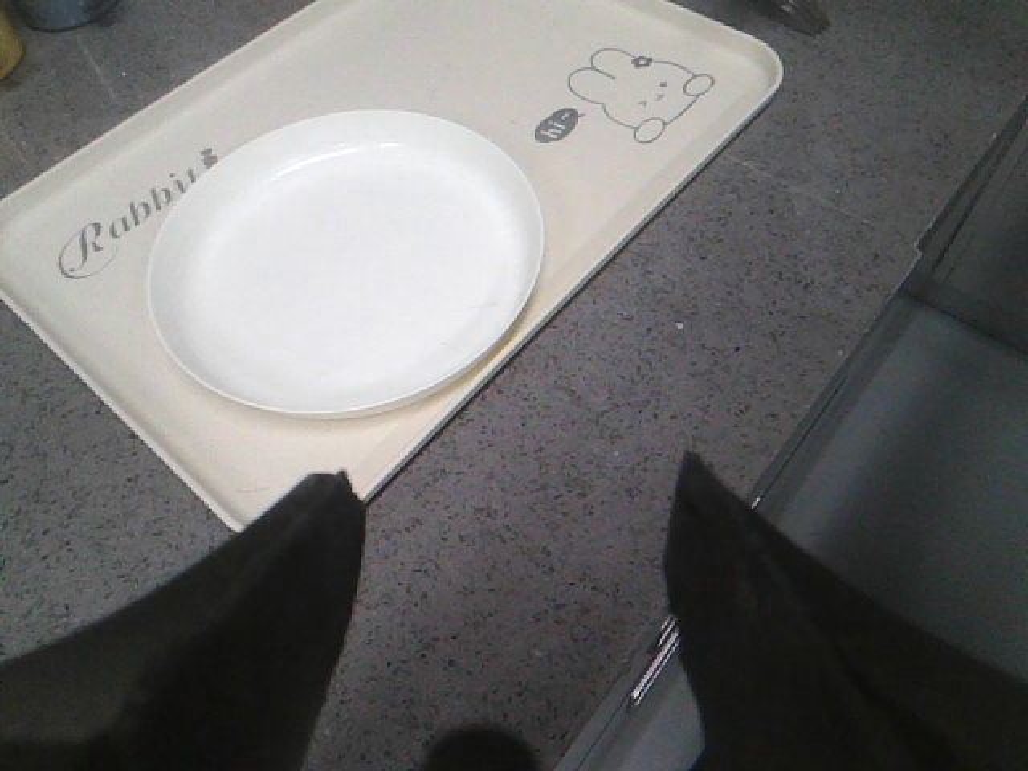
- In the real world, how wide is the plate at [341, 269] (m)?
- That'd be about 0.183 metres.
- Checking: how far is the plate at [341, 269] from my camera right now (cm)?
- 38.3 centimetres or so.
